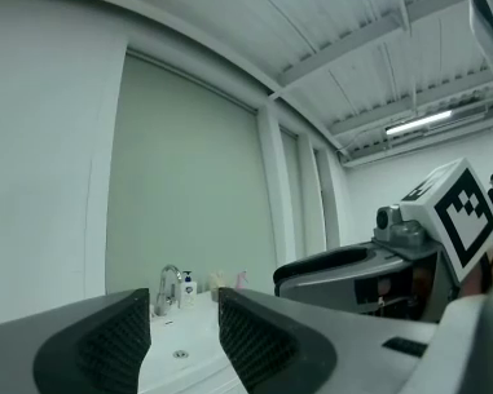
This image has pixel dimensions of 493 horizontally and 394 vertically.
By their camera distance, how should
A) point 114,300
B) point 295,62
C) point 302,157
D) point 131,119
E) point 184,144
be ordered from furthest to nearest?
point 302,157 > point 295,62 > point 184,144 > point 131,119 > point 114,300

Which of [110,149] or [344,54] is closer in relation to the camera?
[110,149]

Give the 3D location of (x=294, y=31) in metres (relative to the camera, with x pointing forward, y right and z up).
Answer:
(1.624, 0.564, 1.566)

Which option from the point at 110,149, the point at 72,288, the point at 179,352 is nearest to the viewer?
the point at 72,288

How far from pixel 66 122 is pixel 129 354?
1.04 meters

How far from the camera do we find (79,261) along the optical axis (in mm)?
601

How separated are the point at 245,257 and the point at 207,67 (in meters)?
1.72

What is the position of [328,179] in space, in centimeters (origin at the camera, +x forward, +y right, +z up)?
(357.8, 145.9, 31.4)

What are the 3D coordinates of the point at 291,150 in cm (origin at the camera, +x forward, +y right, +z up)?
(291.5, 67.2, 66.9)

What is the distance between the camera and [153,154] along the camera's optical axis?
1.15 m

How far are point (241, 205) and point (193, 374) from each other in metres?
1.42

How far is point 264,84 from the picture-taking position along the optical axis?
219.2 centimetres

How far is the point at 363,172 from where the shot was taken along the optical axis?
4.46m

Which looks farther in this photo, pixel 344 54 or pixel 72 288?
pixel 344 54

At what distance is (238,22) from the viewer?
4.672ft

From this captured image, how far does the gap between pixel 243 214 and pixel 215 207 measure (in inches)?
13.84

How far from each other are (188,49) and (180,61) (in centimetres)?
12.6

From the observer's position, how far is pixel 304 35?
1685 millimetres

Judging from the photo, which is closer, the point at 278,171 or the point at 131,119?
the point at 131,119

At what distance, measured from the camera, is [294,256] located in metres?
2.08

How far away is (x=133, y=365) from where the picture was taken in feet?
0.25

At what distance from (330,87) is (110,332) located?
10.269 feet

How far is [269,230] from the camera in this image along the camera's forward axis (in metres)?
2.07
